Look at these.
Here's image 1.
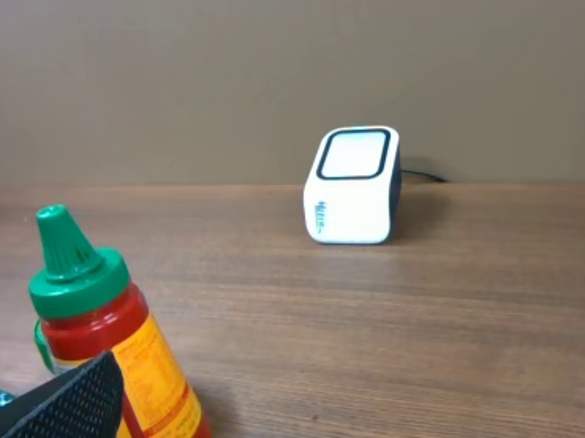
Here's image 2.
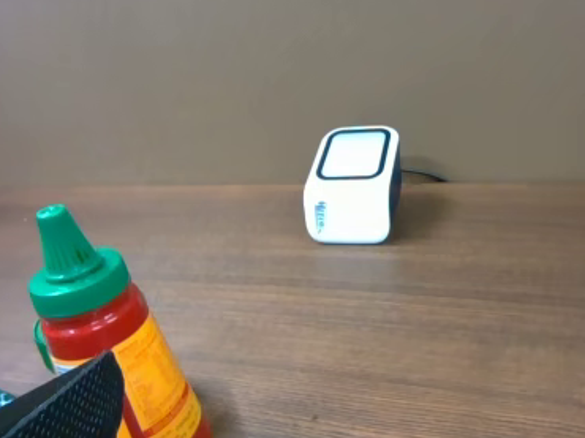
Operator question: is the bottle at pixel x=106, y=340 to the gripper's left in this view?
Yes.
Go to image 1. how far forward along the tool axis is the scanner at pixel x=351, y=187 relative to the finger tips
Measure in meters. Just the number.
0.396
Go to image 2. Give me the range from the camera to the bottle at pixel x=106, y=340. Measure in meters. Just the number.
0.222
